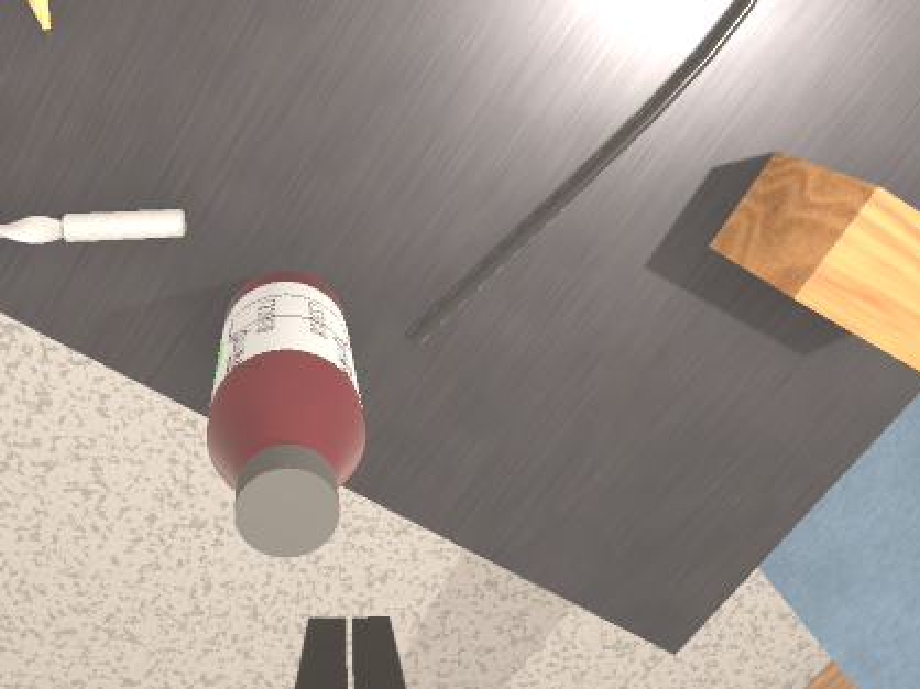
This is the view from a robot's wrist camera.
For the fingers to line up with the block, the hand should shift nineteen centimetres to the right.
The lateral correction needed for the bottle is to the left.
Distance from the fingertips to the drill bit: twenty-four centimetres.
